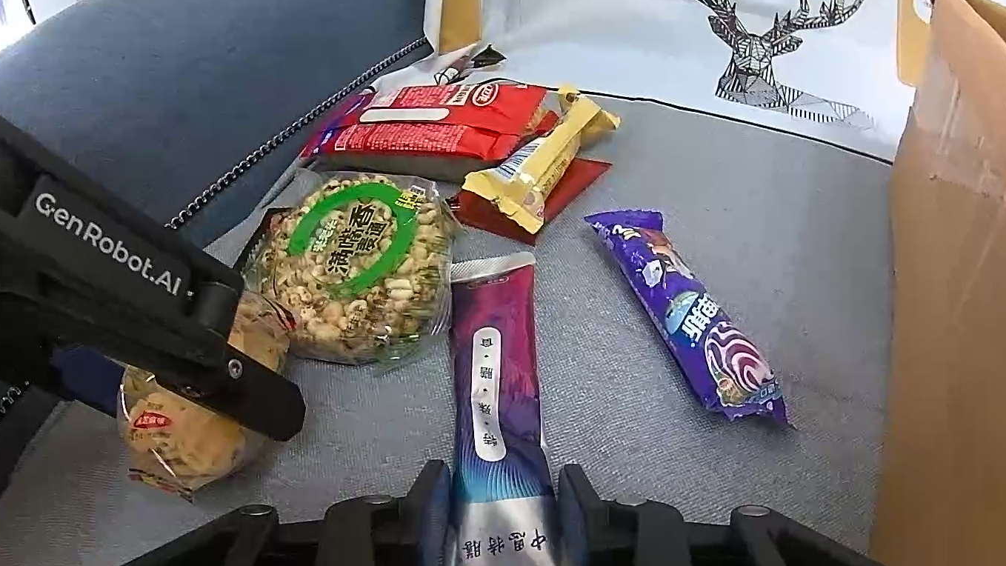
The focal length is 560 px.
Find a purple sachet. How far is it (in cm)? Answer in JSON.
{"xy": [726, 369], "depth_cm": 17.3}
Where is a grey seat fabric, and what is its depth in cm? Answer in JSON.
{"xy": [162, 78], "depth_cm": 21.6}
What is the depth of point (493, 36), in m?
0.456
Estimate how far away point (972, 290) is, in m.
0.116
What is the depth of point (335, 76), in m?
0.334
